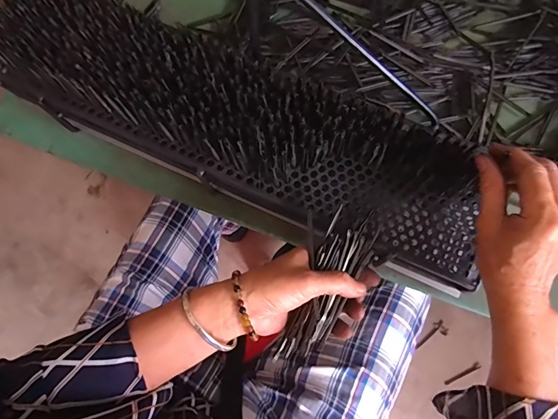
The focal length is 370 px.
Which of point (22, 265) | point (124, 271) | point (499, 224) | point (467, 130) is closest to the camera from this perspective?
point (499, 224)

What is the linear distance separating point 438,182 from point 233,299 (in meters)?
0.24

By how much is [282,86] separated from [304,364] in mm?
335

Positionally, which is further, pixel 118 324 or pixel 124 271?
pixel 124 271

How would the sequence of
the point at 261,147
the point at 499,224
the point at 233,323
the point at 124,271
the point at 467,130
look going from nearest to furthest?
the point at 499,224 < the point at 233,323 < the point at 261,147 < the point at 467,130 < the point at 124,271

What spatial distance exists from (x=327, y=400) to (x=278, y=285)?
219 millimetres

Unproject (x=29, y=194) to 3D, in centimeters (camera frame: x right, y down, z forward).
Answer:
(-78.4, -4.9, 119.2)

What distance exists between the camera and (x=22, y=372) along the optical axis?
29.9 cm

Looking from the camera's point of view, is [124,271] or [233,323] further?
[124,271]

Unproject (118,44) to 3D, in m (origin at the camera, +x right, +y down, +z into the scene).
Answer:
(-0.170, -0.175, 0.396)

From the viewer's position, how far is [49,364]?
11.83 inches

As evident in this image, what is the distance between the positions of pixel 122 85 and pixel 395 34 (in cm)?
37.0

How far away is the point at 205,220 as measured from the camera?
57.3 centimetres

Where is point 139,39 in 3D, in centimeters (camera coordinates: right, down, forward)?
(-14.8, -18.2, 39.6)

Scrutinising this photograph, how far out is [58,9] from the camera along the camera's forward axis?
0.41 meters

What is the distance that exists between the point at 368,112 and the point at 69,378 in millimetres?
347

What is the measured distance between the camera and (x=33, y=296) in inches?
44.29

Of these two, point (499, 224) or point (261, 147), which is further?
point (261, 147)

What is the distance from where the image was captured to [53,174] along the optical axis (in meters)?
1.18

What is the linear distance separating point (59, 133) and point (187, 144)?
219mm

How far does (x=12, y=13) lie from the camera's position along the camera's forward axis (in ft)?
1.37

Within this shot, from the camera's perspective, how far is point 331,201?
1.273 ft

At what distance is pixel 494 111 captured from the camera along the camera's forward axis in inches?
18.87
